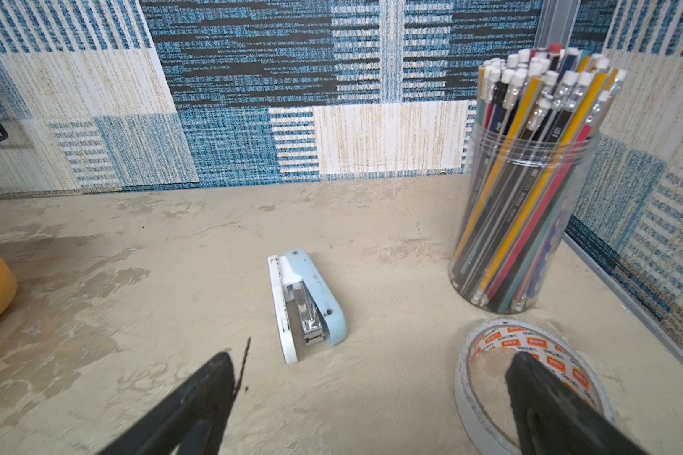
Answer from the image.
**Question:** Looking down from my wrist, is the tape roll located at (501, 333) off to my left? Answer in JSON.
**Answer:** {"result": false}

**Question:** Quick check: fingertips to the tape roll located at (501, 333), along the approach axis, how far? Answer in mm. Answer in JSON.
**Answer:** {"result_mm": 97}

